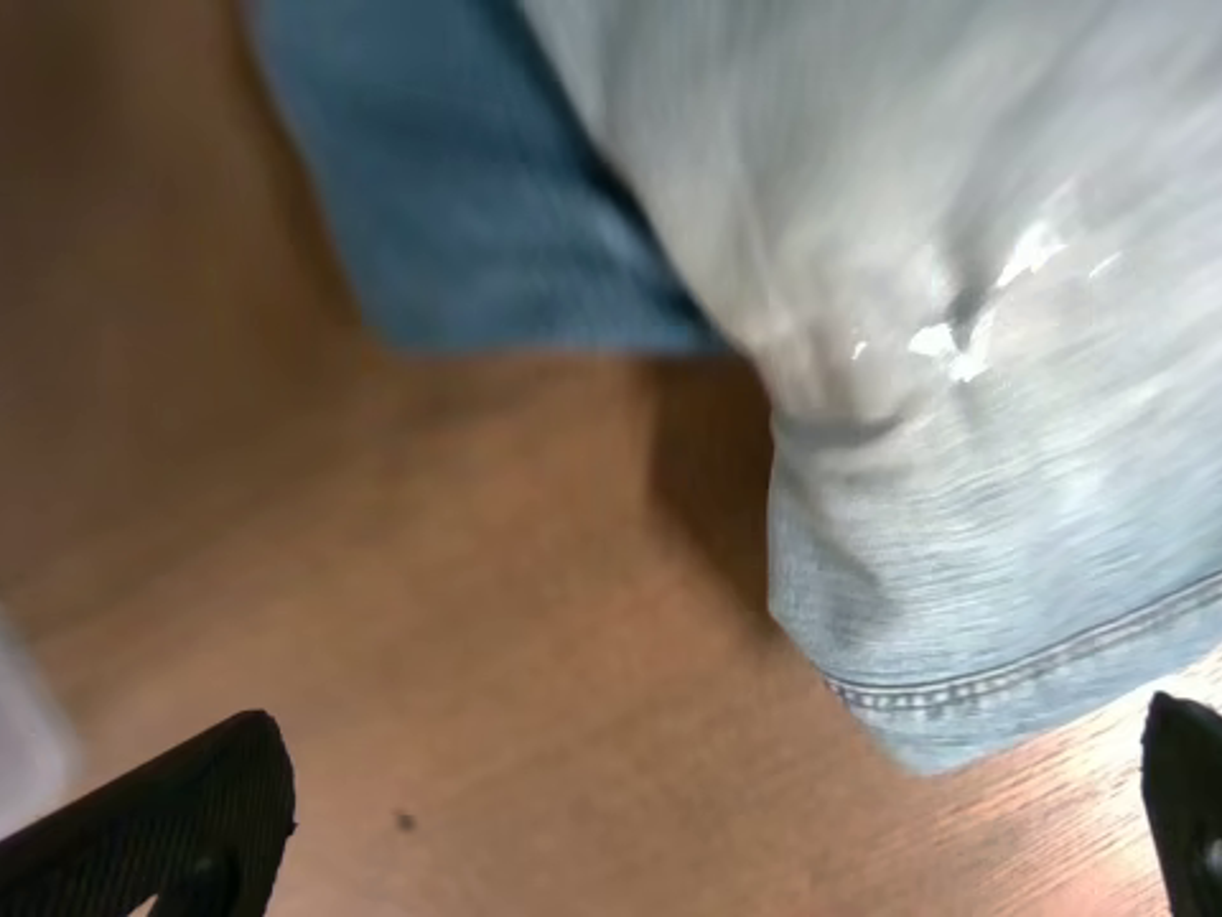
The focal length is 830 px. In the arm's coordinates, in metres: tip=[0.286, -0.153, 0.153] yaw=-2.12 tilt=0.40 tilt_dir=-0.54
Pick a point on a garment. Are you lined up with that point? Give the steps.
Garment: at (497, 250)
Where the gripper would land: (684, 551)
Gap right in the picture ~ -0.047 m
Gap up in the picture ~ 0.082 m
Picture right, in the arm's axes = (cos(yaw), sin(yaw)) = (cos(-2.12), sin(-2.12)) = (-0.522, -0.853)
Picture up, in the arm's axes = (-sin(yaw), cos(yaw)) = (0.853, -0.522)
Move = gap right * picture right + gap up * picture up = -0.047 * (-0.522, -0.853) + 0.082 * (0.853, -0.522) = (0.094, -0.003) m
Goal = tip + move = (0.286, -0.153) + (0.094, -0.003) = (0.380, -0.156) m
Length of the move = sqrt(0.094**2 + (-0.003)**2) = 0.094 m
Lined up (within 0.02 m)? 0.094 >= 0.02, so no
